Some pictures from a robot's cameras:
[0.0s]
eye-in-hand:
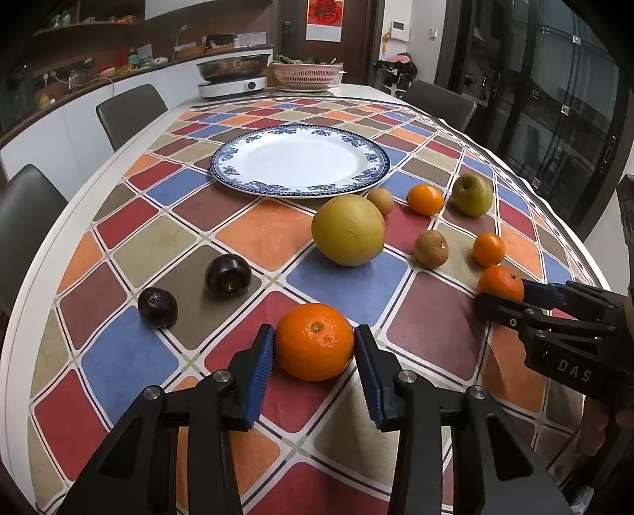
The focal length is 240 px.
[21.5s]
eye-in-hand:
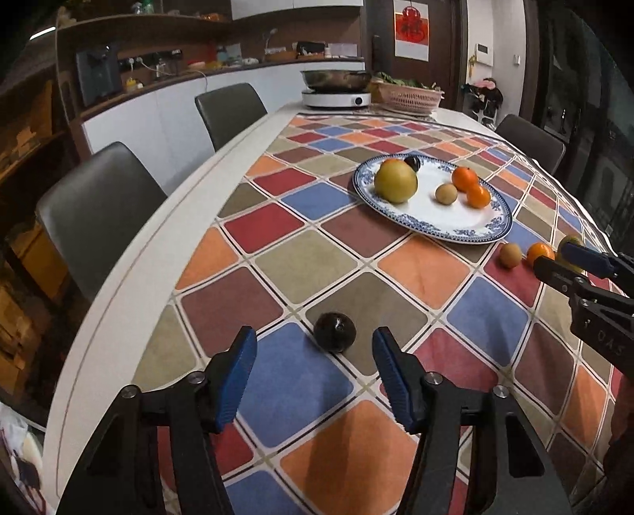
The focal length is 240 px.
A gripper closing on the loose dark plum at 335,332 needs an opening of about 2.8 centimetres.
